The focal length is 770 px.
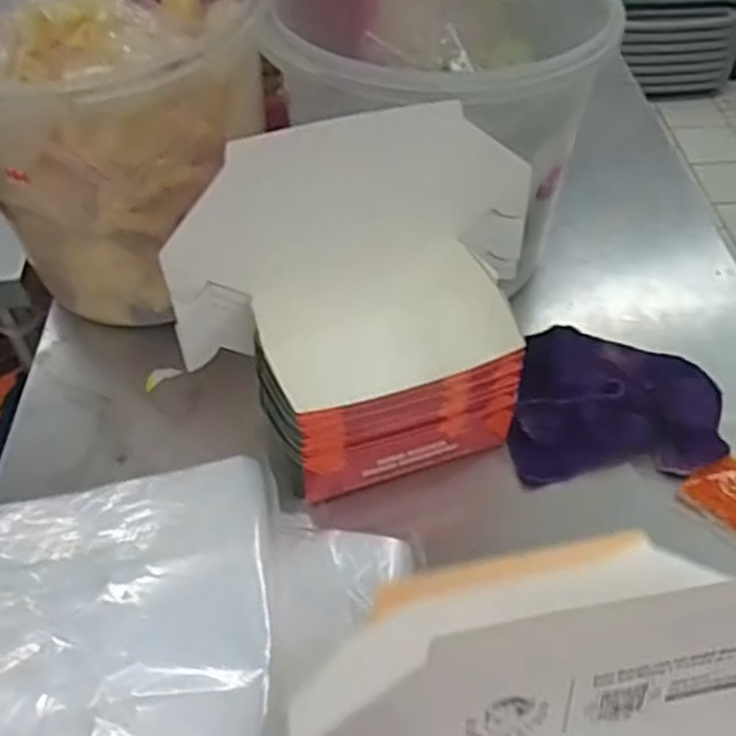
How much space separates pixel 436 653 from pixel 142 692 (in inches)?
9.29

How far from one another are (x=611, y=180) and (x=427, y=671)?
0.70 m

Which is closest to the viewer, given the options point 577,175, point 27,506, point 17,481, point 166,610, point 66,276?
point 166,610

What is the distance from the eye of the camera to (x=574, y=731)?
1.148 feet

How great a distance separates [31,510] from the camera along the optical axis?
1.798 ft

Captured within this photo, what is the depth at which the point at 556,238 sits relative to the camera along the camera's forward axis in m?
0.81

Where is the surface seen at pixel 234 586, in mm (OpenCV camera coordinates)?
(-85, 140, 494)

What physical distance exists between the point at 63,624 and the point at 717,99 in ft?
7.92

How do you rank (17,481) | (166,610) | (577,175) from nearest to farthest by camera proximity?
(166,610) < (17,481) < (577,175)

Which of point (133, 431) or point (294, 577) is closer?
point (294, 577)

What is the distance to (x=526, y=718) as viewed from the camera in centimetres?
33.4

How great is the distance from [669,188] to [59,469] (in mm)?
691

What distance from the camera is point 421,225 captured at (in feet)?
2.00

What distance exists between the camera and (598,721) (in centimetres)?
34.8

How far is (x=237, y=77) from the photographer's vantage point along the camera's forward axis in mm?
616

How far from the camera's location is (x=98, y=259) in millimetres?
673

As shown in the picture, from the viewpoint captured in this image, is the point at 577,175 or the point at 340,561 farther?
the point at 577,175

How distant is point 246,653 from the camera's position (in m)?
0.47

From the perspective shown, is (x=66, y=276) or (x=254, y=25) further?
(x=66, y=276)

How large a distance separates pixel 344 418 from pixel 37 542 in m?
0.22

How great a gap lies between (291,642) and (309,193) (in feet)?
1.02

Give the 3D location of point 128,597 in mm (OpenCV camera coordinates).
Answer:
(-155, 149, 499)

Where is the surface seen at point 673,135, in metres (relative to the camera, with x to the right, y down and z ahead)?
(0.872, -0.663, 2.199)
